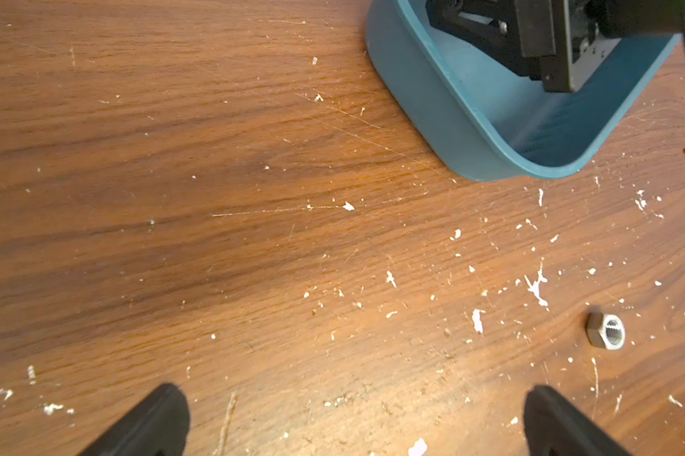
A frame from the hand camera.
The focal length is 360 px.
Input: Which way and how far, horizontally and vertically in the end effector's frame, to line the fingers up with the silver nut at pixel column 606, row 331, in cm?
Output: Move the gripper 19.6 cm to the right and 12.6 cm down.
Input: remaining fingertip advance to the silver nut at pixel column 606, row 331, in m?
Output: 0.137 m or so.
